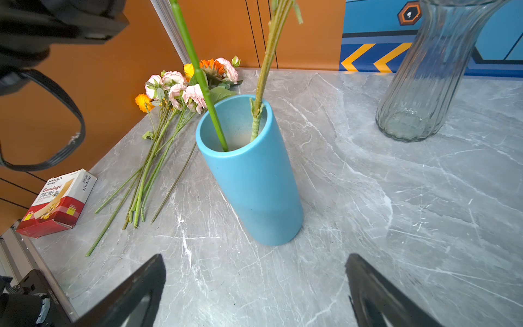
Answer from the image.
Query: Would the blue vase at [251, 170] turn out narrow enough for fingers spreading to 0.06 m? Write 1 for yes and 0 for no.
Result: 0
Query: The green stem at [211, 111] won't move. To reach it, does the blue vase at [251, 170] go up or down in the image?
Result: up
